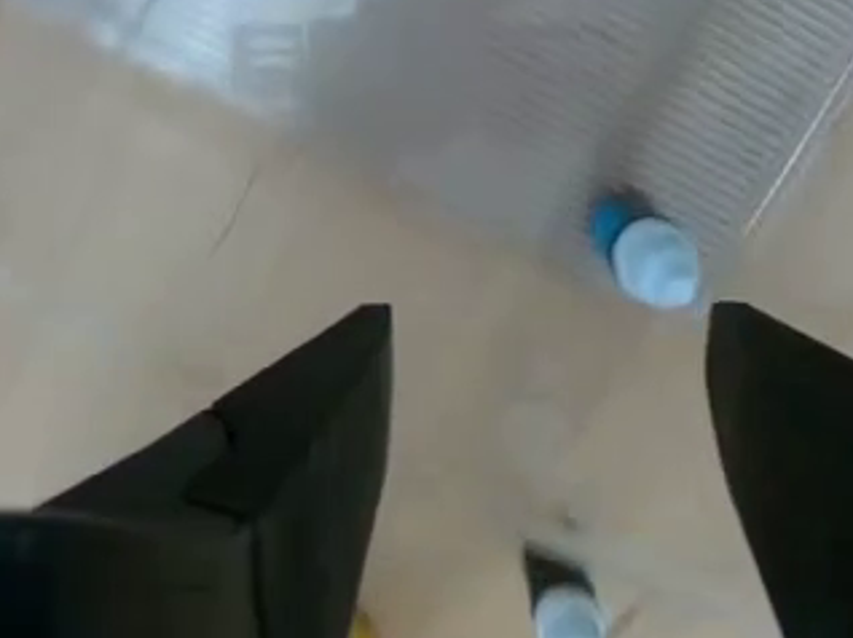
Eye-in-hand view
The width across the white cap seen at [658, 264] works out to 2.1 centimeters.
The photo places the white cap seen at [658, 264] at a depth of 21.1 centimeters.
